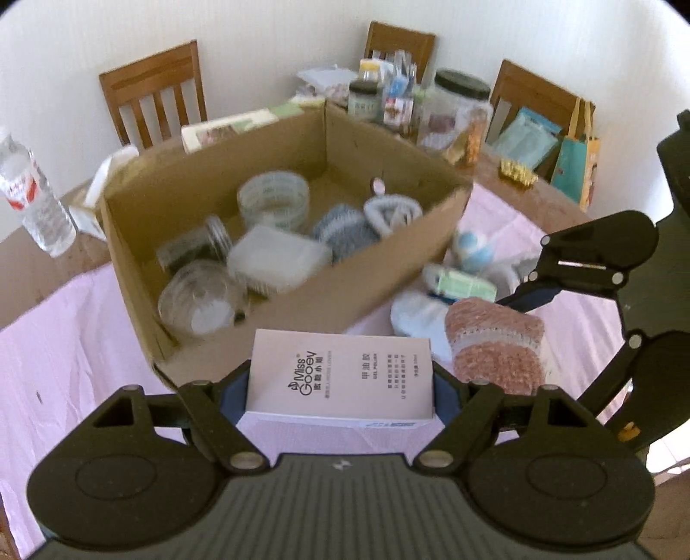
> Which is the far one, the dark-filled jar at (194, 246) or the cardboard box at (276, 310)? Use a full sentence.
Of the dark-filled jar at (194, 246) and the cardboard box at (276, 310), the camera is farther from the dark-filled jar.
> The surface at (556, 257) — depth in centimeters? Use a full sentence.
From the viewpoint of this photo, the surface at (556, 257) is 18.5 cm away.
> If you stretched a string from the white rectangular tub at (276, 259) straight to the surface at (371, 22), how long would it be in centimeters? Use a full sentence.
The direct distance between the white rectangular tub at (276, 259) and the surface at (371, 22) works out to 152.4 cm.
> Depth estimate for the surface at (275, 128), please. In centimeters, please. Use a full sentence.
Measured from the camera, the surface at (275, 128) is 33.4 cm away.
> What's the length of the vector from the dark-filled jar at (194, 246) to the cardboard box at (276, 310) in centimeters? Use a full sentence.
The distance from the dark-filled jar at (194, 246) to the cardboard box at (276, 310) is 16.2 cm.
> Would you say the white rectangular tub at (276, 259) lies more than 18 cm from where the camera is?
yes
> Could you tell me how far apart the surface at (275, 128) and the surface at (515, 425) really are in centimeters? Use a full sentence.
The distance of the surface at (275, 128) from the surface at (515, 425) is about 36.4 cm.
